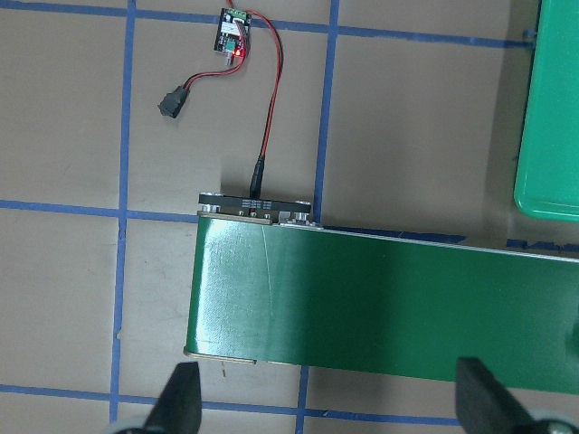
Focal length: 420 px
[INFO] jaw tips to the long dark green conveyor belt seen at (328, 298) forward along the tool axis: 0.29 meters
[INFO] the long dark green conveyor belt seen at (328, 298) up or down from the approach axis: down
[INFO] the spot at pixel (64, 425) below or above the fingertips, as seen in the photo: below
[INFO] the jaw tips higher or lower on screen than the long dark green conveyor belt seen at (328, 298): lower
